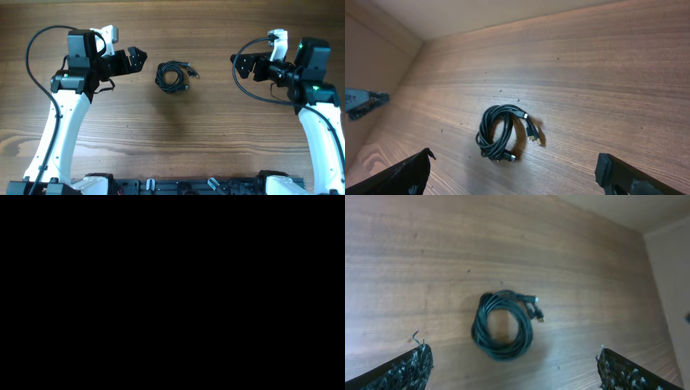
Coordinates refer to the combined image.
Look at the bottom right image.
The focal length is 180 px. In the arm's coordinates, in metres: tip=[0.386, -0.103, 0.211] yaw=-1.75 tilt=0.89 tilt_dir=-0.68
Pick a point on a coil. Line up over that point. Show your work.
Coil: pixel (502, 325)
Going straight down, the gripper lands at: (445, 348)
Error right in the picture ≈ 0.099 m
Error up in the picture ≈ 0.042 m
Picture right, in the arm's axes = (cos(yaw), sin(yaw)) = (cos(-1.75), sin(-1.75)) = (-0.178, -0.984)
Picture up, in the arm's axes = (-sin(yaw), cos(yaw)) = (0.984, -0.178)
Move = error right × picture right + error up × picture up = 0.099 × (-0.178, -0.984) + 0.042 × (0.984, -0.178) = (0.024, -0.105) m
Goal = tip + move = (0.386, -0.103) + (0.024, -0.105) = (0.410, -0.208) m
Length of the move = √(0.024² + (-0.105)²) = 0.108 m
Lined up before the move (within 0.02 m)? 0.108 ≥ 0.02, so no
